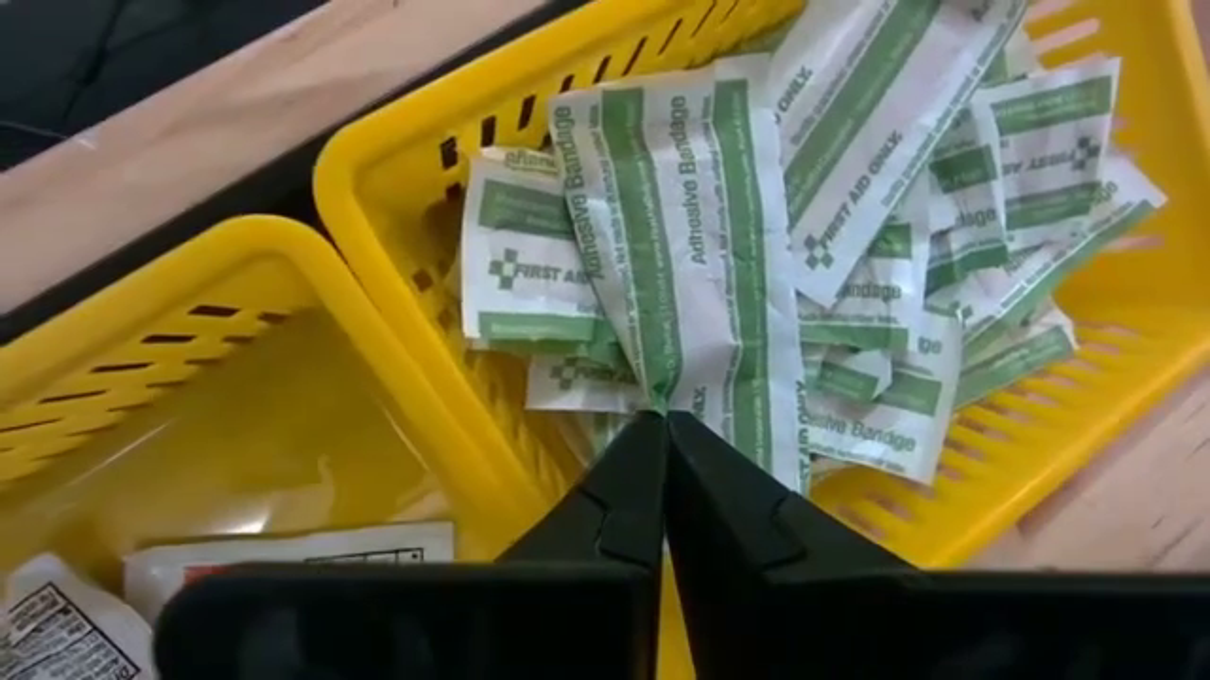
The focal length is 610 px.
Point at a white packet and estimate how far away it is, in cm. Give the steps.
Position in the image: (876, 91)
Endpoints: (775, 56), (927, 156)
Span in pixels = √((927 - 775)² + (156 - 56)²) = 182 px
True span ≈ 3.4 cm
Distance from the camera = focal length · true span / span in pixels = 610 · 3.4 / 182 = 11.4 cm
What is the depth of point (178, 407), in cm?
12.3
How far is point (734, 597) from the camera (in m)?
0.066
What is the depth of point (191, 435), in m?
0.121
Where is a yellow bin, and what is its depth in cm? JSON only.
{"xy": [1035, 431], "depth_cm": 13.0}
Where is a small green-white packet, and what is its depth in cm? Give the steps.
Position in the image: (1052, 110)
Endpoints: (1044, 74), (1081, 225)
Span in pixels = √((1081 - 1044)² + (225 - 74)²) = 155 px
True span ≈ 3.1 cm
Distance from the camera = focal length · true span / span in pixels = 610 · 3.1 / 155 = 12.2 cm
